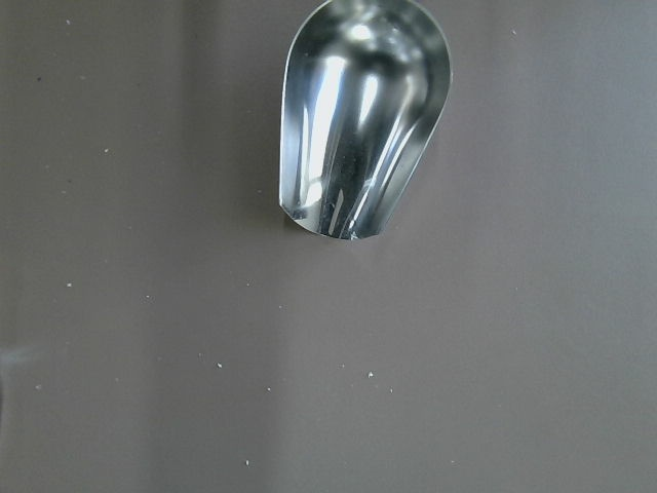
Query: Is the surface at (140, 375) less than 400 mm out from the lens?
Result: yes
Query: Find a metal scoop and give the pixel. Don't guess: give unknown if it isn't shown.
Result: (361, 124)
